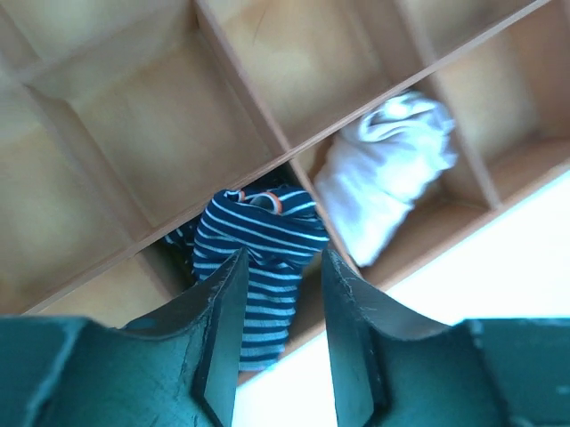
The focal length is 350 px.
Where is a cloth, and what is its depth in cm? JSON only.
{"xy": [385, 157], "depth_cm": 20.6}
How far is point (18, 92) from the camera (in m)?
0.168
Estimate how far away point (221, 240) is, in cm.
18.1
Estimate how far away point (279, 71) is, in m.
0.228
